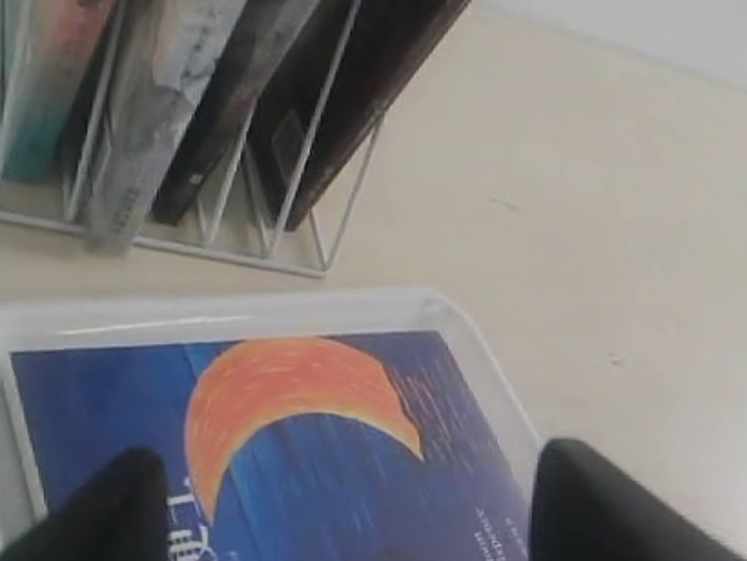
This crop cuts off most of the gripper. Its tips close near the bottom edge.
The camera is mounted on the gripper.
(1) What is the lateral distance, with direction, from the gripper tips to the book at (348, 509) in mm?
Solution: 3 mm left
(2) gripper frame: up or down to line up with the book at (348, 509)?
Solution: down
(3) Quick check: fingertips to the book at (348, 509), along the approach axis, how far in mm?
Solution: 203 mm
